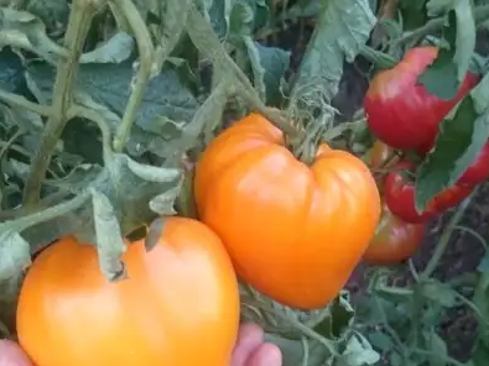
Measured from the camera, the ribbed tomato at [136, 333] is 69.0 cm away.
